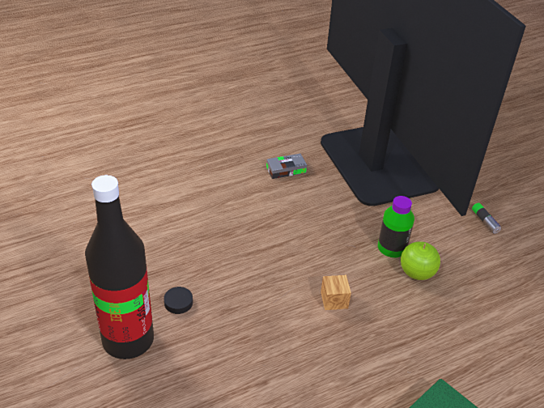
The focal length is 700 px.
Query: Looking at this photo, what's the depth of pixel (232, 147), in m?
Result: 1.39 m
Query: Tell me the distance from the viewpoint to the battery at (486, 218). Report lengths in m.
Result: 1.25 m
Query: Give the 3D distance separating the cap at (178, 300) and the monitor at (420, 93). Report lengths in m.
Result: 0.52 m
